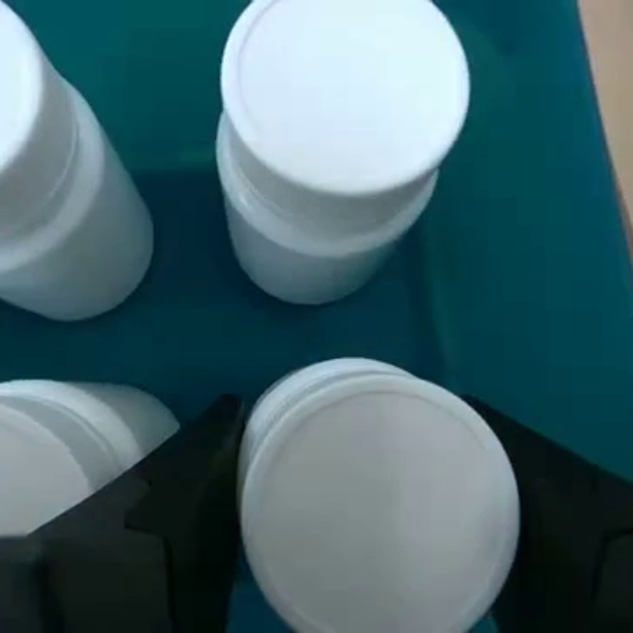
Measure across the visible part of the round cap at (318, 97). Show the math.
True size ≈ 3.7 cm
Edge pixels: (224, 97), (468, 97)
Apparent size = 468 - 224 = 244 px
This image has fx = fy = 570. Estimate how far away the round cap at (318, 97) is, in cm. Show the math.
Depth = focal length × true size / apparent size = 570 × 3.7 / 244 = 8.6 cm
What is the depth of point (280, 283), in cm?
13.0
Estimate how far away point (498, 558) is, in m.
0.08
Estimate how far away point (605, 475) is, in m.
0.07
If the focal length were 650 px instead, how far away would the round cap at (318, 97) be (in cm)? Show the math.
Depth = focal length × true size / apparent size = 650 × 3.7 / 244 = 9.9 cm
